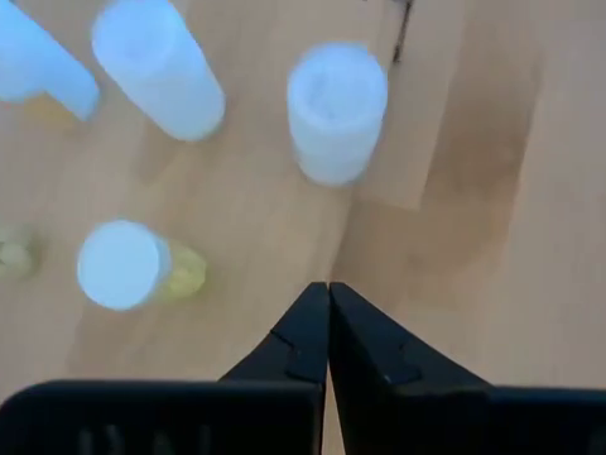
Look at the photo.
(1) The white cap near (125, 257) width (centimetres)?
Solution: about 2.7 cm
